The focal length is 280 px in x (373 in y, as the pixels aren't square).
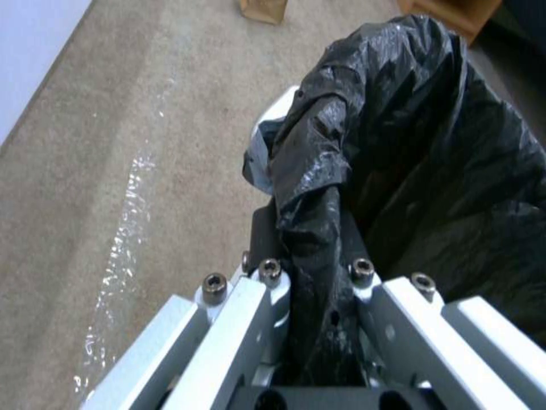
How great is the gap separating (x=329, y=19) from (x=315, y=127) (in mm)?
1079

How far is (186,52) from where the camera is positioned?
2.296ft

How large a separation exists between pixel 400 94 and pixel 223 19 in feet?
2.588

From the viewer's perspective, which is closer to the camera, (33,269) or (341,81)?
(341,81)

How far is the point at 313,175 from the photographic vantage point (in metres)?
0.105

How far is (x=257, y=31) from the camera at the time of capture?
85.2cm

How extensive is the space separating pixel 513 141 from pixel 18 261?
56.0 cm

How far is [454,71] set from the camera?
0.162m

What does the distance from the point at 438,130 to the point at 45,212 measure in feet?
1.726

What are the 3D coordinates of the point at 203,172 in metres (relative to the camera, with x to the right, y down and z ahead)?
(-0.140, -0.048, 0.560)

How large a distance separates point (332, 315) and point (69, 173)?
527mm

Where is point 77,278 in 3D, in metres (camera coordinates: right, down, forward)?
(-0.287, 0.081, 0.405)

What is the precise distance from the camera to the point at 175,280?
0.451 metres

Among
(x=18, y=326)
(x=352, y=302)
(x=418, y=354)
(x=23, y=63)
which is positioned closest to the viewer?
(x=418, y=354)

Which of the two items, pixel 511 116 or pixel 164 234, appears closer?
pixel 511 116

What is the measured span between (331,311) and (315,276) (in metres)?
0.011

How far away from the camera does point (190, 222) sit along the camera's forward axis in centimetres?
50.3

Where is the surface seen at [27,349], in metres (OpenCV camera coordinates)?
(-0.312, 0.138, 0.352)

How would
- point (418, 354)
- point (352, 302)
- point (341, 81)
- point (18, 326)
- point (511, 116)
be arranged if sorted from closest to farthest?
point (418, 354) < point (352, 302) < point (341, 81) < point (511, 116) < point (18, 326)

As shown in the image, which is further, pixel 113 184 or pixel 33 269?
pixel 113 184

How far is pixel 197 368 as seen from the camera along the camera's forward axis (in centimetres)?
6.7

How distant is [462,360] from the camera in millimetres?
64

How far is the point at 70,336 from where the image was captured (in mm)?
372
